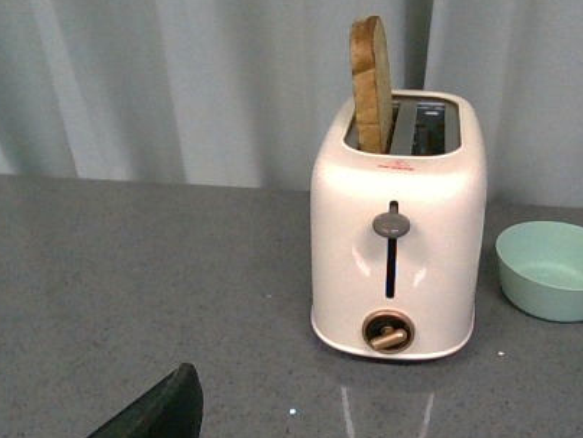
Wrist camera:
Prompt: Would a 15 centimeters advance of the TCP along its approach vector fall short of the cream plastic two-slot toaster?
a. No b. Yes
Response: b

